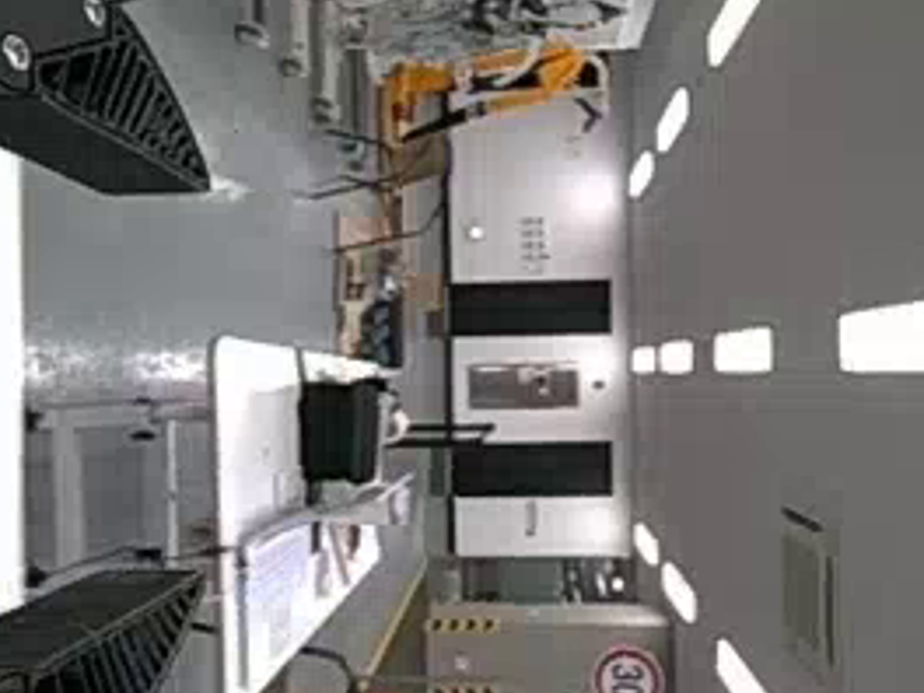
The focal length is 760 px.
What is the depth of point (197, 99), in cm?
293.4
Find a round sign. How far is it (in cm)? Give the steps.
Position in the image: (628, 673)
Opposite edges: (596, 682), (663, 682)
Size in the image = 663 − 596 = 67 px
True size ≈ 44.7 cm
Distance = focal length × true size / size in the image = 760 × 44.7 / 67 = 507.0 cm
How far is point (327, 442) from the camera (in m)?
1.539
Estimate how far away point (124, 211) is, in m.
2.364
